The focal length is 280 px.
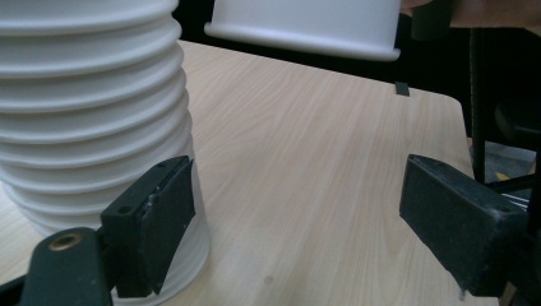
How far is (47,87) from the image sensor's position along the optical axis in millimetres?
88

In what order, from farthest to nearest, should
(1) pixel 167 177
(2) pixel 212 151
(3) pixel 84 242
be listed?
(2) pixel 212 151
(1) pixel 167 177
(3) pixel 84 242

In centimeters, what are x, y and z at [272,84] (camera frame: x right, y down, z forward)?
(0.5, -10.9, 44.4)

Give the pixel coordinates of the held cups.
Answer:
[306,29]

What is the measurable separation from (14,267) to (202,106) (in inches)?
9.84

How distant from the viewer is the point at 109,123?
9.9 cm

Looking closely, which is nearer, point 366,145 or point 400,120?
point 366,145

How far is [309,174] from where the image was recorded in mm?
283

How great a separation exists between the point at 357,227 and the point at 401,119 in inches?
8.58

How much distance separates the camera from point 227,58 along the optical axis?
0.527m

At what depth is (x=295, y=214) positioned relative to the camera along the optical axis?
0.789ft

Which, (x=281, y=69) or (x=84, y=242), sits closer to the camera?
(x=84, y=242)

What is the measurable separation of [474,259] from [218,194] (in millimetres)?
212

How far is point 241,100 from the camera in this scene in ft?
1.302

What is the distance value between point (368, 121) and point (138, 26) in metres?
0.331

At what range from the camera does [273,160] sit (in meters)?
0.298

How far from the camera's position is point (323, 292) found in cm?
19.0

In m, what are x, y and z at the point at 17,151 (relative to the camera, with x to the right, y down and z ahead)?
(-0.091, 0.000, 0.099)
